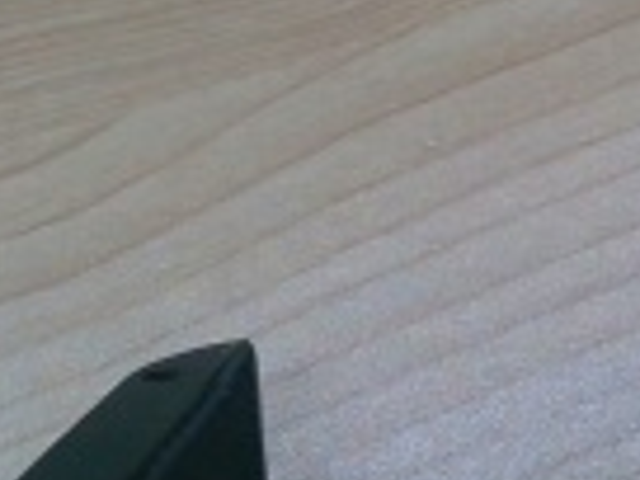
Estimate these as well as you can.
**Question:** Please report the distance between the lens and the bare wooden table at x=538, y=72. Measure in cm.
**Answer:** Around 14.1 centimetres.

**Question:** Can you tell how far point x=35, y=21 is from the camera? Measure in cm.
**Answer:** Maybe 15.9 centimetres.

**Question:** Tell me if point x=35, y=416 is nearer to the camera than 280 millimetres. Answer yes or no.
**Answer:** yes

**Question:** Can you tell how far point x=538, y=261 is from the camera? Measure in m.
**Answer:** About 0.125 metres from the camera.

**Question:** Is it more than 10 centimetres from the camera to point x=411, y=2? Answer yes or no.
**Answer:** yes

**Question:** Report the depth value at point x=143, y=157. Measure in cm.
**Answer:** Maybe 14.2 centimetres.

